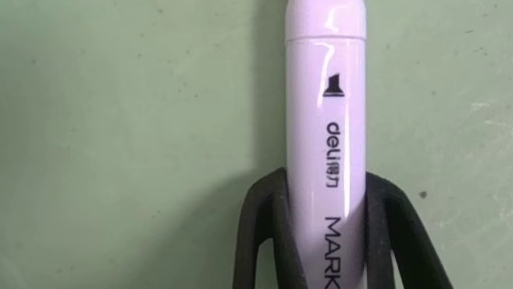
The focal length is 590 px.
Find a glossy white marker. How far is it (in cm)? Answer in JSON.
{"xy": [327, 6], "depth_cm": 10.9}
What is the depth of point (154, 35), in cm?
12.5
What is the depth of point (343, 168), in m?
0.111
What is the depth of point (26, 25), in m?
0.124
